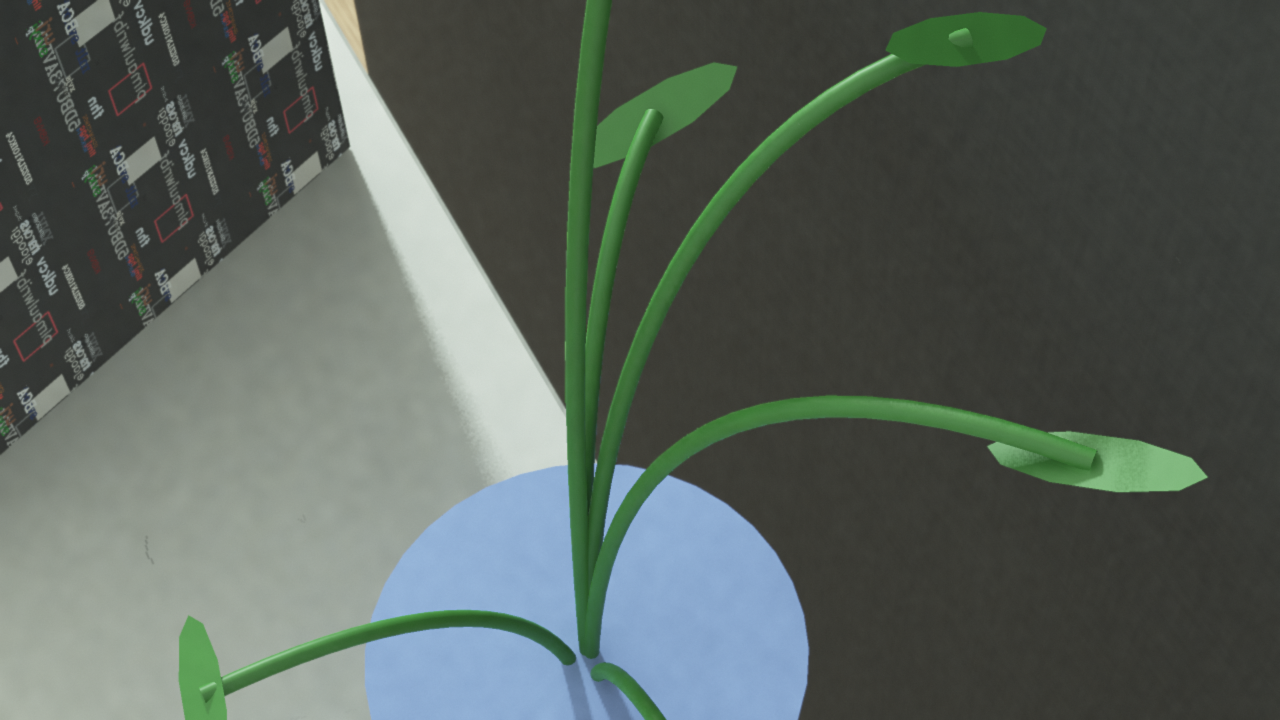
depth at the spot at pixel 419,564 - 49.4 cm
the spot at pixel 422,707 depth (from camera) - 47.0 cm
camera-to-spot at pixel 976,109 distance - 62.7 cm
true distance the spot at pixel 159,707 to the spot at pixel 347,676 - 5.6 cm
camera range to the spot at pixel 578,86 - 32.4 cm
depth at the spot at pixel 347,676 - 58.5 cm
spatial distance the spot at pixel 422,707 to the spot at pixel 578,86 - 20.0 cm
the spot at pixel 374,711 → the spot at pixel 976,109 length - 28.7 cm
